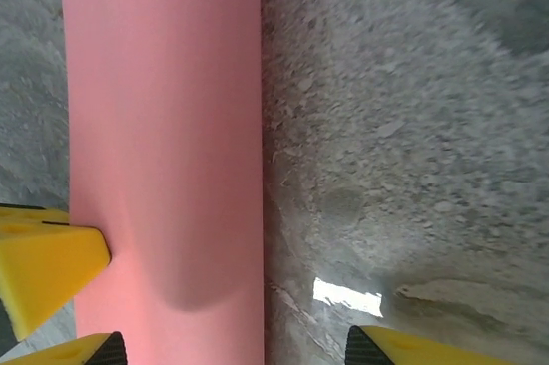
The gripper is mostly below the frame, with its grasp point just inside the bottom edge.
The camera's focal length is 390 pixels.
How far ahead of the fingertips is the salmon-pink paper sheet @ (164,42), measured along the gripper's pointing direction? (Unit: mm) A rough figure will do. Just the number.
=> 42
To center the salmon-pink paper sheet on the gripper's axis, what sideways and vertical motion is required? (Unit: mm) A rough figure will do. Just the number. Count right and up as positive.
=> -19, 66
